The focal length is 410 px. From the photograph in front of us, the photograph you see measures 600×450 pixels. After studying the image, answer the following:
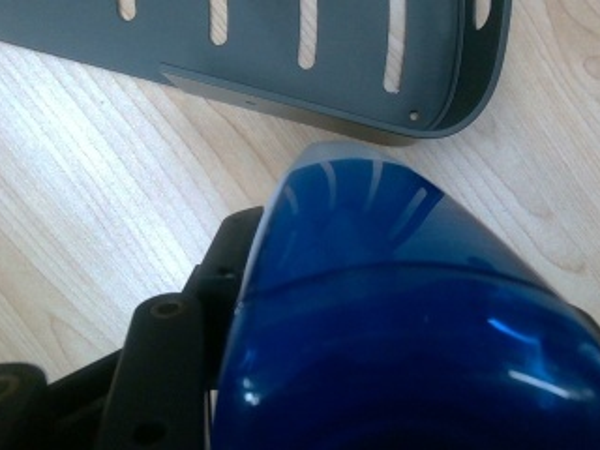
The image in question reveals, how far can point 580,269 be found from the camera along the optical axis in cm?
20.4

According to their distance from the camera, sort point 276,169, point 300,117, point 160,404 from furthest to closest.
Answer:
point 276,169 → point 300,117 → point 160,404

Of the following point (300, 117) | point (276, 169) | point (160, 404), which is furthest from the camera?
point (276, 169)

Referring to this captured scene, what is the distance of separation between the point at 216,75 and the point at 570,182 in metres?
0.176

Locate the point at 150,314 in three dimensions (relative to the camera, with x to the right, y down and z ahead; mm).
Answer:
(-28, 17, 76)

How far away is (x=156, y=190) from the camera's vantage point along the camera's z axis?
19.0 centimetres

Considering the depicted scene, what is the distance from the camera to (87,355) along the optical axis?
199 mm

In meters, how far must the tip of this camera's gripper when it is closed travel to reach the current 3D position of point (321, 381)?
0.056

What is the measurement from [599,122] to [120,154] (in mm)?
227

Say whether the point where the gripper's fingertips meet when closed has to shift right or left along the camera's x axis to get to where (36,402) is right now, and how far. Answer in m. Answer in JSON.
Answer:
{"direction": "left", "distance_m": 0.047}

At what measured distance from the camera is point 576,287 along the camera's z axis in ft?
0.674

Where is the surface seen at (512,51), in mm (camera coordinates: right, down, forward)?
(99, -81, 189)

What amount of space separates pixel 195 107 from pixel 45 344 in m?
0.136

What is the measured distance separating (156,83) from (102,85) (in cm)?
2.5

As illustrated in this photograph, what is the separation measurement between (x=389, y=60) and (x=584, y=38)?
9.2 cm

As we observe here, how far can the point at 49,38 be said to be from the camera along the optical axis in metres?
0.176

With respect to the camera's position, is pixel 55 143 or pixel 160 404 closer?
pixel 160 404

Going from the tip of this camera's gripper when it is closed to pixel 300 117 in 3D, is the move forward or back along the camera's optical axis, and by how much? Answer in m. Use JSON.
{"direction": "forward", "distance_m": 0.058}

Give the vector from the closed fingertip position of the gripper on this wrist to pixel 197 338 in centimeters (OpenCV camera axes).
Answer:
(-2.5, 1.3, -4.2)

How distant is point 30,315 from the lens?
0.195m

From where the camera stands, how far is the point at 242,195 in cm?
19.2

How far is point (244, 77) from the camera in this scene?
0.601 feet

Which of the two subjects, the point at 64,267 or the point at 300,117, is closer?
the point at 300,117

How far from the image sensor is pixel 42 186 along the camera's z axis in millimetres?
187

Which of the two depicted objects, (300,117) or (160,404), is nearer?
(160,404)

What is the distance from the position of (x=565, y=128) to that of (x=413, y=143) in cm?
7.6

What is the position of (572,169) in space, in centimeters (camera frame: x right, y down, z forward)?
(13.2, -2.7, 19.7)
